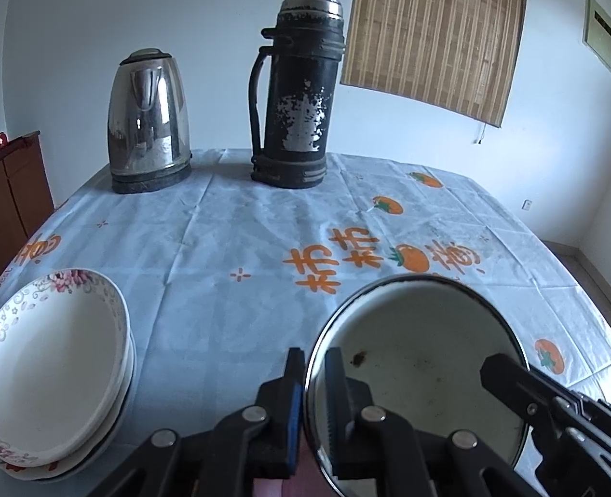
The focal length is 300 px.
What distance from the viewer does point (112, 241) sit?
0.324 metres

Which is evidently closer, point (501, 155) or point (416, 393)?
point (416, 393)

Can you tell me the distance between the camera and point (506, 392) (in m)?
0.094

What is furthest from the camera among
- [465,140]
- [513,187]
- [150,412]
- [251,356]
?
[513,187]

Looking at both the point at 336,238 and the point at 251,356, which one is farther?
the point at 336,238

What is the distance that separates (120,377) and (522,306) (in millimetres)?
432

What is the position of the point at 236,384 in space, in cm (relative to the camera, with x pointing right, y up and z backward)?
(-5.3, -10.0, -19.8)

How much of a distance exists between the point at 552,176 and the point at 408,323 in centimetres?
275.7

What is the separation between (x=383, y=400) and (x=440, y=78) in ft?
6.418

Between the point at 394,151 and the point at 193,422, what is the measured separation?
1.882 meters

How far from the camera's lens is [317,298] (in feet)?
0.922

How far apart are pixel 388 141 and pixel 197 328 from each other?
1.778m

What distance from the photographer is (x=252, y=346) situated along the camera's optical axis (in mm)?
229

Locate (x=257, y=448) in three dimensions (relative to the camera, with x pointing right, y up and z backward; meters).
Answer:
(-0.013, -0.052, -0.064)

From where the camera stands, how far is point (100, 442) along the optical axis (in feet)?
0.369

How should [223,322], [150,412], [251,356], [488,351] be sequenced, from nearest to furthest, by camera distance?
1. [488,351]
2. [150,412]
3. [251,356]
4. [223,322]

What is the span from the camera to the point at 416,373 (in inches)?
5.47

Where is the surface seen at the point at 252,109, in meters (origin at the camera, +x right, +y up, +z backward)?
(-0.089, 0.234, -0.449)

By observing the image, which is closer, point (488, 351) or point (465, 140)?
point (488, 351)

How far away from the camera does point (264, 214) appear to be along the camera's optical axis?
40.4 centimetres

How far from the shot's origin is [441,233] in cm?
42.8

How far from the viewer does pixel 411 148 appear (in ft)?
5.765

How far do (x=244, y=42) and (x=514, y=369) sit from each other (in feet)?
5.804
